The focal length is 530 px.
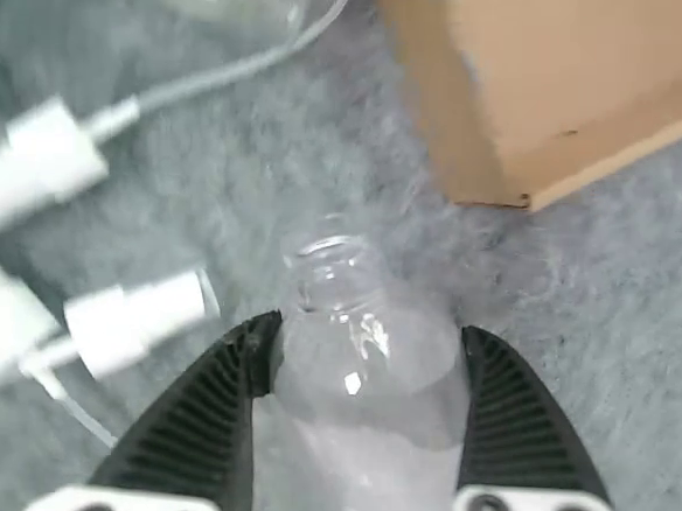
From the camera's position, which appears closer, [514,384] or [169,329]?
[514,384]

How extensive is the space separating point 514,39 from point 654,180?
0.094 m

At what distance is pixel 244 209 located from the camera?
19.1cm

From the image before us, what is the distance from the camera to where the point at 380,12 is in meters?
0.193

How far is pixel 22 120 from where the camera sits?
0.562ft

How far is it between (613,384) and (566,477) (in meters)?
0.180

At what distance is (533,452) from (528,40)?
0.581 ft

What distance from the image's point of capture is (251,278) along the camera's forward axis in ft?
0.636

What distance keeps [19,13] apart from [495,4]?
0.168 metres

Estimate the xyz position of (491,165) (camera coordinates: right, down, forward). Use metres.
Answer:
(0.048, -0.029, 0.165)

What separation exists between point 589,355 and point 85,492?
21.6cm

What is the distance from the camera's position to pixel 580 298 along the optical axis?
0.756ft

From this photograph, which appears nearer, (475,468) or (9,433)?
(475,468)

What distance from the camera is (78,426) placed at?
185 millimetres

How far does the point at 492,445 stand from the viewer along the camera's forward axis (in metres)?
0.092

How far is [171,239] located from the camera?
0.186 metres

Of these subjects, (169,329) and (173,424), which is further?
(169,329)

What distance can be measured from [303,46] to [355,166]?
46 mm

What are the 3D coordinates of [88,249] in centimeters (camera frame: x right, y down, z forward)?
(-8.4, -0.2, 18.0)

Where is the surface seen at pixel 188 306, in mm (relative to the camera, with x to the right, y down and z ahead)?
(-51, 17, 180)

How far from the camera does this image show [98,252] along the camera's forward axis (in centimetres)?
18.1
